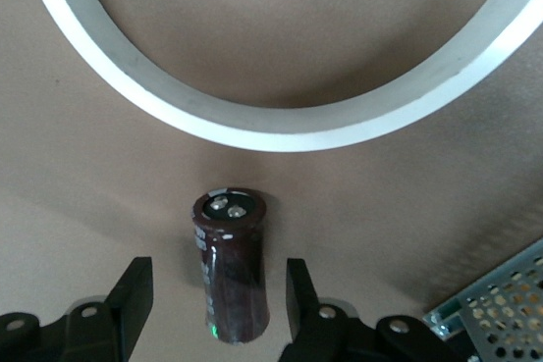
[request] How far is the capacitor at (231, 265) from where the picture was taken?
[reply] I'd say 144 mm.
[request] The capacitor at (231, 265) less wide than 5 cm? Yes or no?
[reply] Yes.
